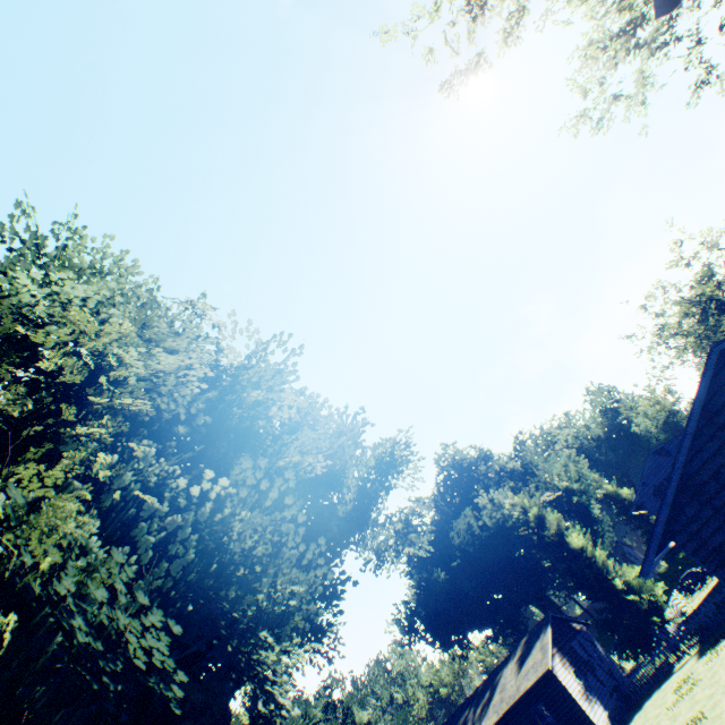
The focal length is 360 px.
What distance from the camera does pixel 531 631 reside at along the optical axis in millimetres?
29297

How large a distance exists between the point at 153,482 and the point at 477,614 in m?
36.8

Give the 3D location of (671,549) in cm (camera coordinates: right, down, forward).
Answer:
(4915, 2985, 5772)

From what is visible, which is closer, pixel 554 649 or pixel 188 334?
pixel 188 334

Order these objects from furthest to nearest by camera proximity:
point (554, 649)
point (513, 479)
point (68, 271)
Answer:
point (513, 479) > point (554, 649) > point (68, 271)

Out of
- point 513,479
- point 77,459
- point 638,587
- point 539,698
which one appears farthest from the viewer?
point 513,479

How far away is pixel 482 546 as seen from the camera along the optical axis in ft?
136

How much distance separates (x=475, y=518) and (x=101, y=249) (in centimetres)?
4701

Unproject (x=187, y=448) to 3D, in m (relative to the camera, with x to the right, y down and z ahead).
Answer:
(-9.81, 4.80, 20.33)

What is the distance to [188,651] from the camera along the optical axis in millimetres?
16406

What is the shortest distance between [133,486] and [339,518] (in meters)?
16.2

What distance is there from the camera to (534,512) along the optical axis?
115 feet

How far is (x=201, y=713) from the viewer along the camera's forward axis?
18344 millimetres

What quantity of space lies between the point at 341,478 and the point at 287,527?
621 inches

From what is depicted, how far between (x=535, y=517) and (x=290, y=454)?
25905 millimetres

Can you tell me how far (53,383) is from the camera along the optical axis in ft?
48.4

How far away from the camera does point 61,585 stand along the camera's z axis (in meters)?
8.88

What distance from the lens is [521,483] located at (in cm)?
5059

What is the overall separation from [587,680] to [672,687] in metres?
5.42

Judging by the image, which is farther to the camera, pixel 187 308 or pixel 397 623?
pixel 397 623

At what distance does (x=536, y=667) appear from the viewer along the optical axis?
24516 millimetres

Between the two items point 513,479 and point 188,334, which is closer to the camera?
point 188,334

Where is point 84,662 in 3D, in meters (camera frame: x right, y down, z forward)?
(-10.63, 11.45, 13.85)
